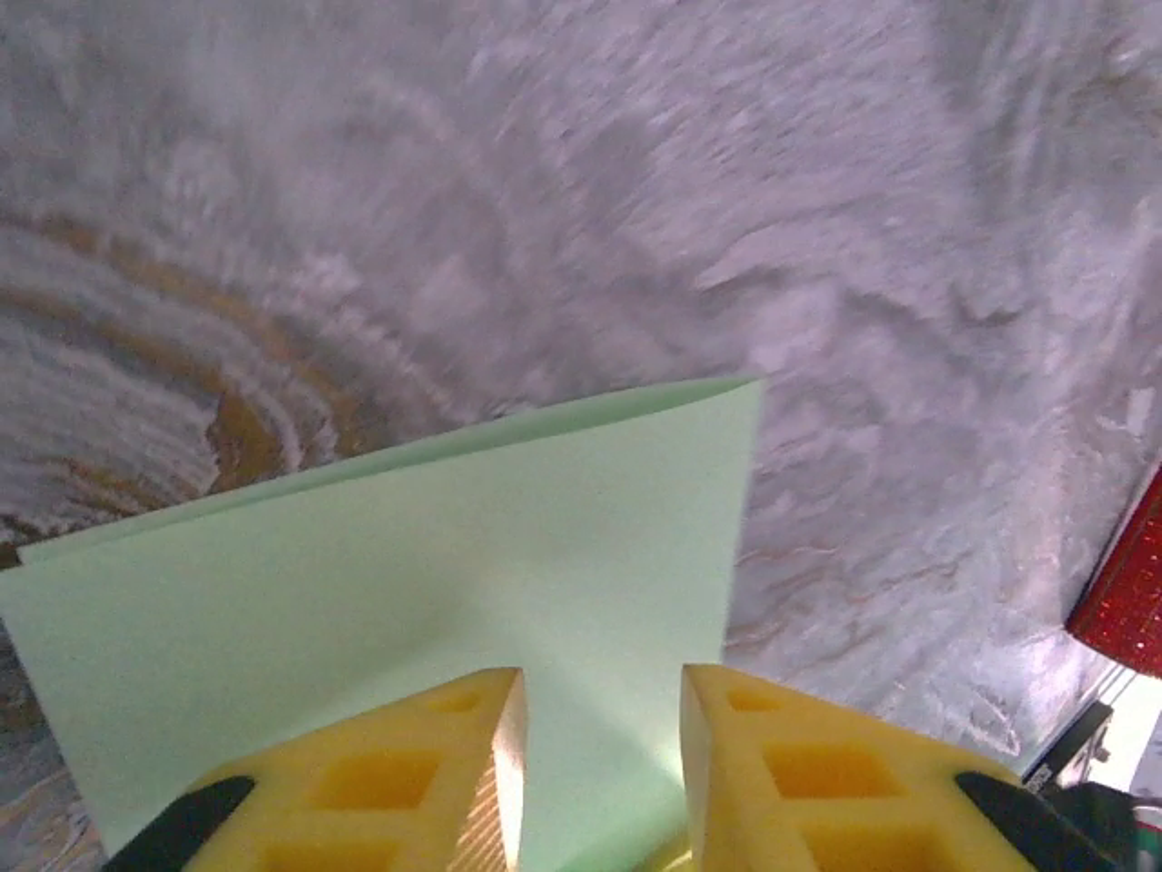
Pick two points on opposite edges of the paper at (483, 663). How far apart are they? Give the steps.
True size: about 10.7 cm
Edges: (71, 767), (727, 603)
Size in pixels = sqrt((727 - 71)^2 + (767 - 603)^2) = 676 px
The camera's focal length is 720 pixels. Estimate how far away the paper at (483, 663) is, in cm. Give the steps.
Depth = focal length * true size / size in pixels = 720 * 10.7 / 676 = 11.4 cm
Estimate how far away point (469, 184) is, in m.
0.083
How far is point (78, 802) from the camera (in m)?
0.079
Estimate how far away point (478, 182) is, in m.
0.083
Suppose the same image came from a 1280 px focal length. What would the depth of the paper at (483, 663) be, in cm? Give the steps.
Depth = focal length * true size / size in pixels = 1280 * 10.7 / 676 = 20.3 cm
